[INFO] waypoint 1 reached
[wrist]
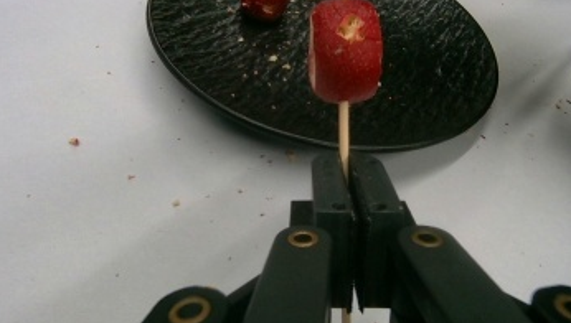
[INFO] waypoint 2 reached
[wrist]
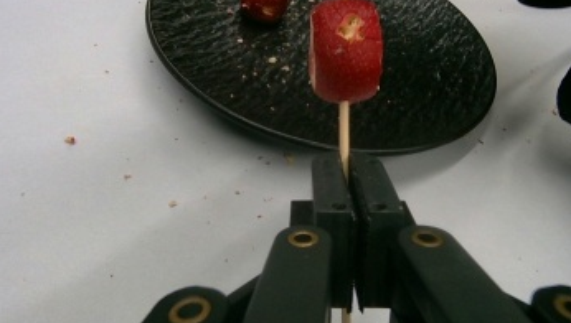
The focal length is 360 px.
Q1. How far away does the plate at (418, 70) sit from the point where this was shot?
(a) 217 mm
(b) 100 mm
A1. (a) 217 mm

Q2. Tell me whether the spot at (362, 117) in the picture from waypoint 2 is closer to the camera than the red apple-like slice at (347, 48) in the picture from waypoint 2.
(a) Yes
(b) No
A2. (b) No

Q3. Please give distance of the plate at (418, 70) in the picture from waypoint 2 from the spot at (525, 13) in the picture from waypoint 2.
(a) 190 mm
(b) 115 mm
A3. (a) 190 mm

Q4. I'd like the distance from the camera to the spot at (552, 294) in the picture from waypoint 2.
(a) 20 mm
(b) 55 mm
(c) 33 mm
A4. (b) 55 mm

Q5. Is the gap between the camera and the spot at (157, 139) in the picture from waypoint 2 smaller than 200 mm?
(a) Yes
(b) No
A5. (a) Yes

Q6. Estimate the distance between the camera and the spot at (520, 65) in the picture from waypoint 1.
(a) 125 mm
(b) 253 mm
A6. (b) 253 mm

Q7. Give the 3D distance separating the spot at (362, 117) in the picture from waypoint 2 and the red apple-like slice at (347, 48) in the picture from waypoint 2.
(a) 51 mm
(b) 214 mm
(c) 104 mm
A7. (c) 104 mm

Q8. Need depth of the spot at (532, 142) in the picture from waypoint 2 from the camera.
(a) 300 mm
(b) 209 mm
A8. (b) 209 mm

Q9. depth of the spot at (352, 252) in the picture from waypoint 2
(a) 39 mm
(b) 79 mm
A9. (b) 79 mm

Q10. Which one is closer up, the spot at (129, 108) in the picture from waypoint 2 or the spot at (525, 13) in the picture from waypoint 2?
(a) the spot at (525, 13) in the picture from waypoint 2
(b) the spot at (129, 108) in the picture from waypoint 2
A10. (b) the spot at (129, 108) in the picture from waypoint 2

